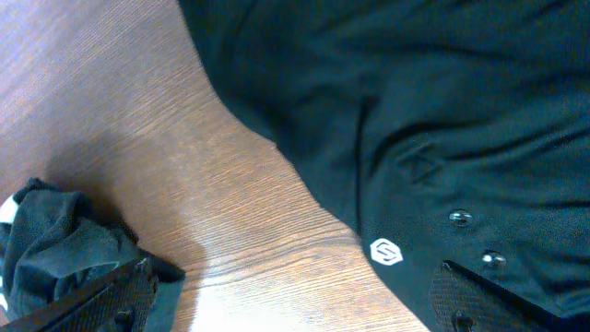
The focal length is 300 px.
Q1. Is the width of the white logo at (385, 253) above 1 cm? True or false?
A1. true

